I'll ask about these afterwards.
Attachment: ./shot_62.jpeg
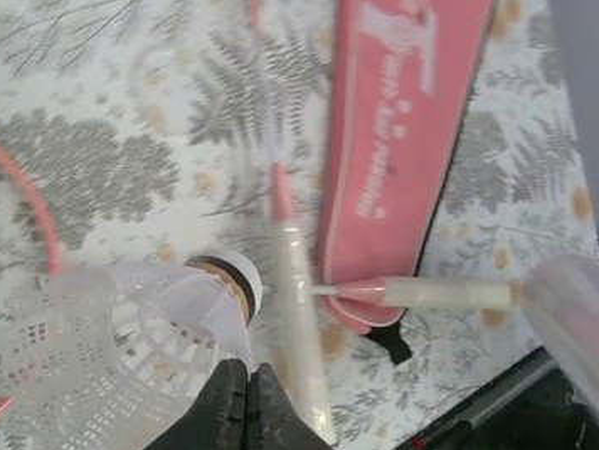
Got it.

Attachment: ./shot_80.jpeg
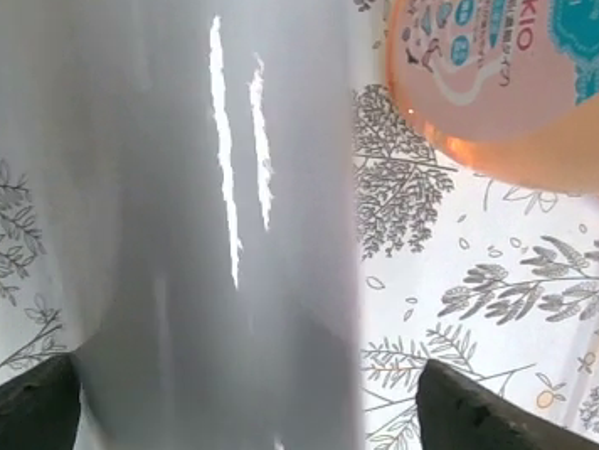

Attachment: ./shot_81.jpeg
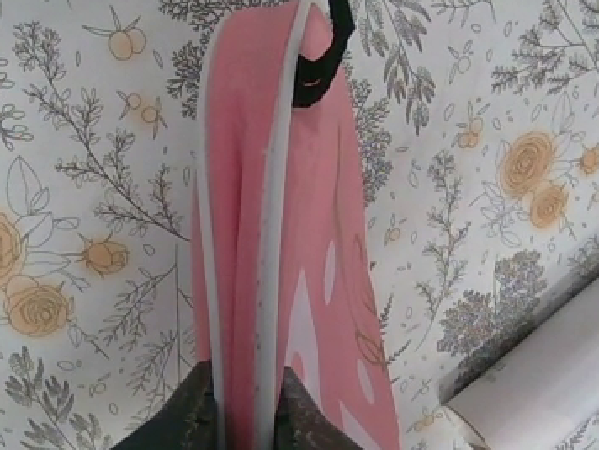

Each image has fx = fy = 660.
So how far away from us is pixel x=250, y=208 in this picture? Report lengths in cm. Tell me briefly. Around 13.3 centimetres.
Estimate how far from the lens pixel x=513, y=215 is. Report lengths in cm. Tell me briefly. About 41.2 centimetres.
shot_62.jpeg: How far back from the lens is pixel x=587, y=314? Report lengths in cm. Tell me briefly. Around 36.6 centimetres.
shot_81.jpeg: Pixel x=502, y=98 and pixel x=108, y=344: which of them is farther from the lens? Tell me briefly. That would be pixel x=502, y=98.
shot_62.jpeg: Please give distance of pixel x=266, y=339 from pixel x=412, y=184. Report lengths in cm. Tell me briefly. Around 20.1 centimetres, point to point.
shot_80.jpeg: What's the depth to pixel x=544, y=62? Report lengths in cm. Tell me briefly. I'd estimate 16.2 centimetres.
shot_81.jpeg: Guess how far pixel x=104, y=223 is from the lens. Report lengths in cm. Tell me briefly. I'd say 28.8 centimetres.
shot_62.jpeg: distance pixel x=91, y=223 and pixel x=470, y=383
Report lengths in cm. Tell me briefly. Just about 41.0 centimetres.
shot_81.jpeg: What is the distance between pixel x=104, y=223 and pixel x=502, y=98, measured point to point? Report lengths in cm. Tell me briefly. Looks like 22.1 centimetres.
